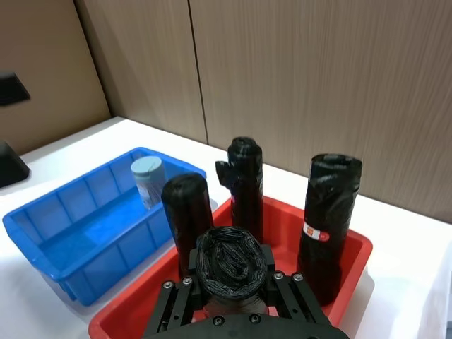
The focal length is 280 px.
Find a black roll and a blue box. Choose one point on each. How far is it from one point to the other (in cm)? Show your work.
Black roll: at (231, 264), depth ≈ 14.1 cm
Blue box: at (85, 233), depth ≈ 43.7 cm
Offset in the image plane ≈ 22.9 cm
Depth offset = 43.7 - 14.1 = 29.6 cm
Total distance = √(offset in the image plane² + depth offset²) = √(22.9² + 29.6²) = 37.4 cm
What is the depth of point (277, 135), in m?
0.519
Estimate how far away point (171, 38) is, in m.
0.568
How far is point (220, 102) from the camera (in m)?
0.568
